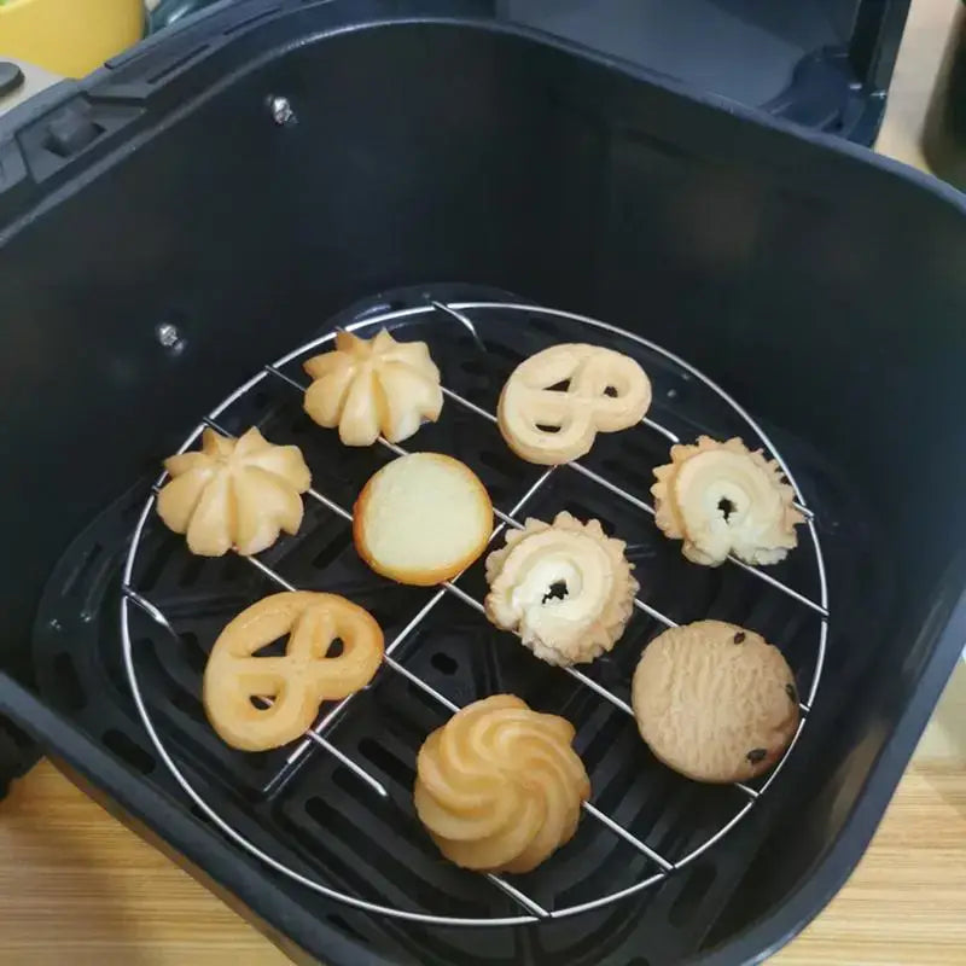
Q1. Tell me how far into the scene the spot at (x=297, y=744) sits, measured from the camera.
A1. around 43.0 cm

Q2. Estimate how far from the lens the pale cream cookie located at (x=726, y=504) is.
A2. around 45.4 cm

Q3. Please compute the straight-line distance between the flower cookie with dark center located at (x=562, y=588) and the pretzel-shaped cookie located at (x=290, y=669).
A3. around 7.7 cm

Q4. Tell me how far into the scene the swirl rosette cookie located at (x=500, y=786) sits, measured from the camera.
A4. around 40.0 cm

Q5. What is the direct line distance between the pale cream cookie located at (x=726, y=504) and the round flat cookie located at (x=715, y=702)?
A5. around 6.3 cm

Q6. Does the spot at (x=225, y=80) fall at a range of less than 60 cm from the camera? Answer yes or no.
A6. yes

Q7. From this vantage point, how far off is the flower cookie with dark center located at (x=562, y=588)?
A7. around 44.0 cm

